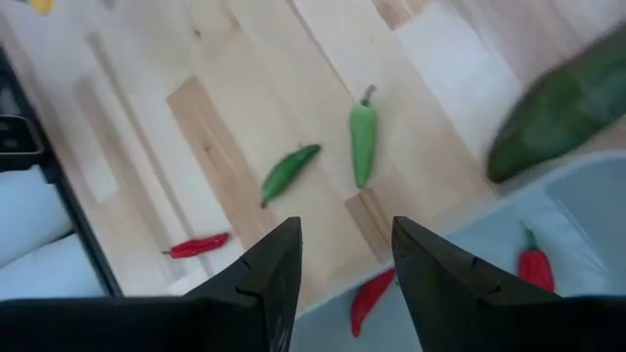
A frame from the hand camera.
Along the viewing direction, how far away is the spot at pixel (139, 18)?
27.1 cm.
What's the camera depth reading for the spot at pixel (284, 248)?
7.9 cm.
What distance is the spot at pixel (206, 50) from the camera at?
25.2 cm.
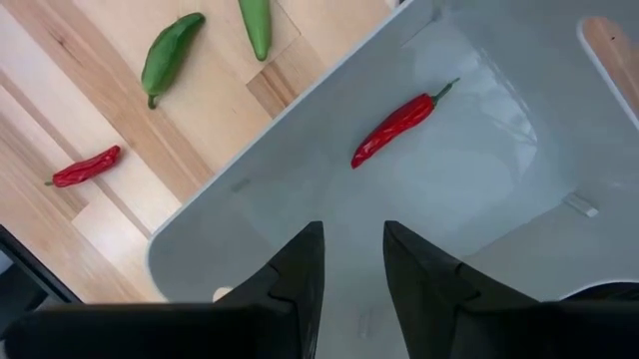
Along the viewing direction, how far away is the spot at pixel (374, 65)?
17.0 cm.
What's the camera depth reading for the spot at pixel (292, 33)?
17.4 cm.
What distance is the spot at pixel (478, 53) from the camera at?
16.1 cm.
